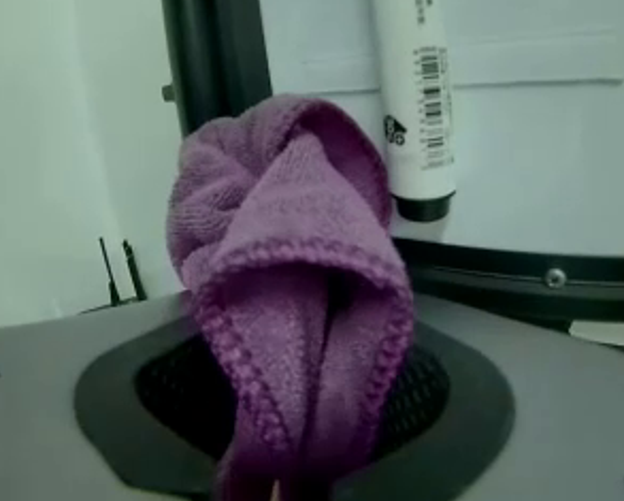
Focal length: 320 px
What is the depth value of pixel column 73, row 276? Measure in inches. Somewhere near 31.0 inches.
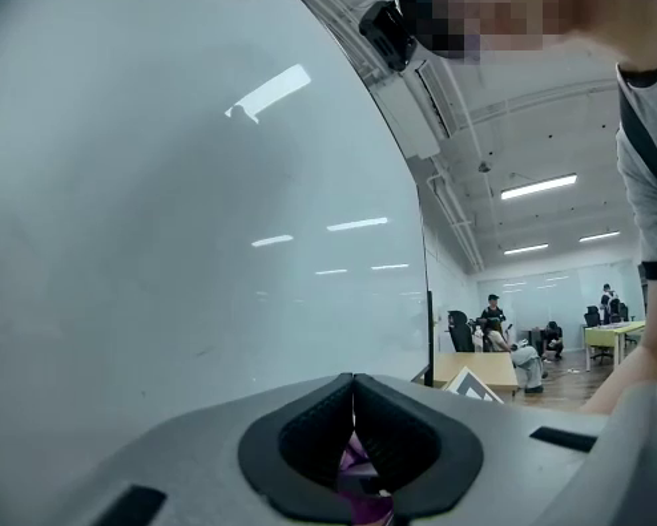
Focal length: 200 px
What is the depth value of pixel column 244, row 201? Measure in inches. Somewhere near 6.9 inches.
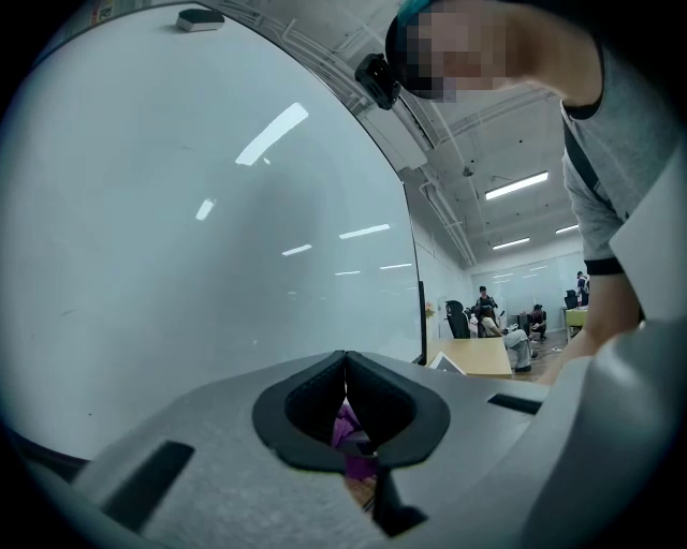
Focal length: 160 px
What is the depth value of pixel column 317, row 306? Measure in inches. Somewhere near 9.1 inches.
